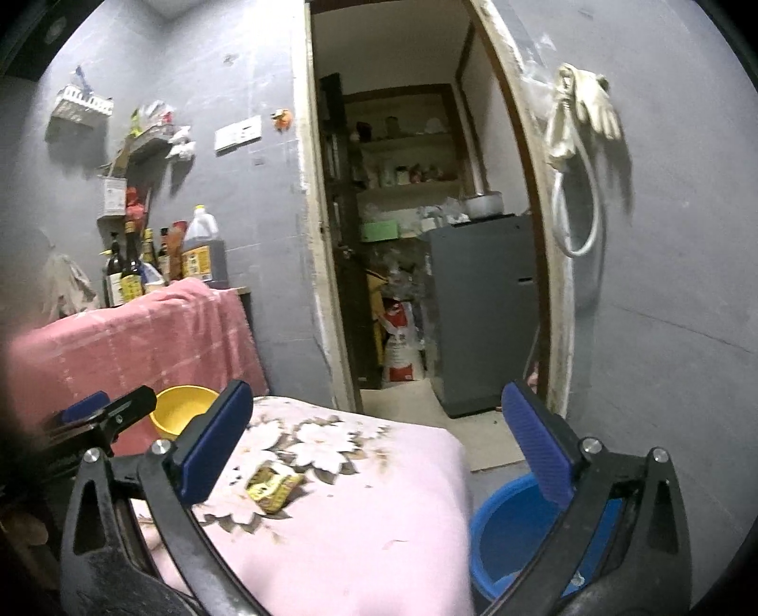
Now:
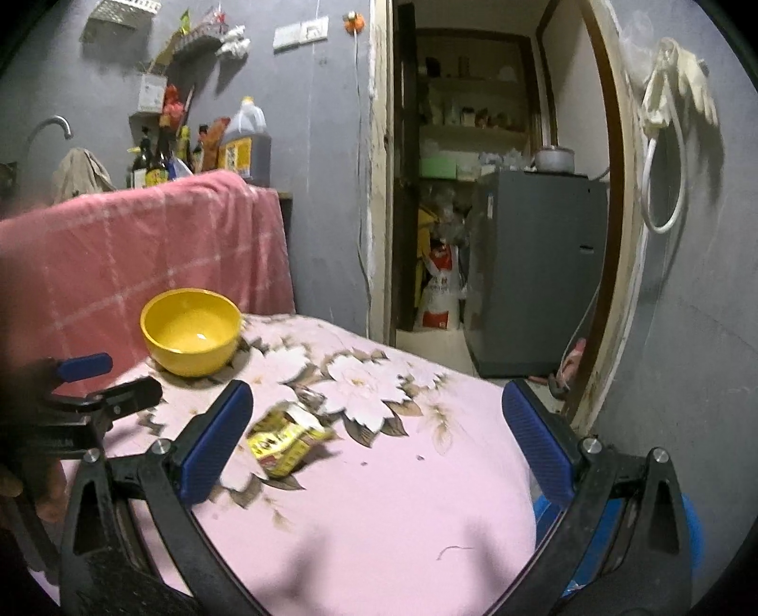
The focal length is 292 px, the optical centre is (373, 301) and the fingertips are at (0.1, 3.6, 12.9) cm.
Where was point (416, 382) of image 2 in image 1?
[363, 435]
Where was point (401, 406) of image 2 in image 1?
[353, 454]
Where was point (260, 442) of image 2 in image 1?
[256, 490]
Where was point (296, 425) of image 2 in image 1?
[279, 475]
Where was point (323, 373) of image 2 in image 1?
[294, 438]
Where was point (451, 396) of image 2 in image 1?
[391, 441]
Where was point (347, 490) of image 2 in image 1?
[320, 514]
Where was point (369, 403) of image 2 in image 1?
[329, 455]
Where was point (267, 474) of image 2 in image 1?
[264, 511]
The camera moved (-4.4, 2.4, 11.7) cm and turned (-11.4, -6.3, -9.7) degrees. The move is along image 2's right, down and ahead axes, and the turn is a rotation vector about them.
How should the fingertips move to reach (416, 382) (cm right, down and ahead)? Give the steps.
Match in image 1: (363, 435)
Lens distortion: too large to triangulate
Estimated depth ≈ 32.0 cm
Right of the camera ≈ 4.9 cm
Down from the camera ≈ 9.2 cm
From the fingertips = (right, down, depth) - fingertips = (4.9, 9.2, 32.0) - (0.1, 3.6, 12.9) = (4.8, 5.6, 19.1) cm
If I closed now, would that point be between the fingertips? no
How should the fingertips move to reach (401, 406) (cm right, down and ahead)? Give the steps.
Match in image 1: (353, 454)
Lens distortion: too large to triangulate
Estimated depth ≈ 28.1 cm
Right of the camera ≈ 2.9 cm
Down from the camera ≈ 10.7 cm
From the fingertips = (right, down, depth) - fingertips = (2.9, 10.7, 28.1) - (0.1, 3.6, 12.9) = (2.8, 7.1, 15.2) cm
If I closed now, would that point be between the fingertips? no
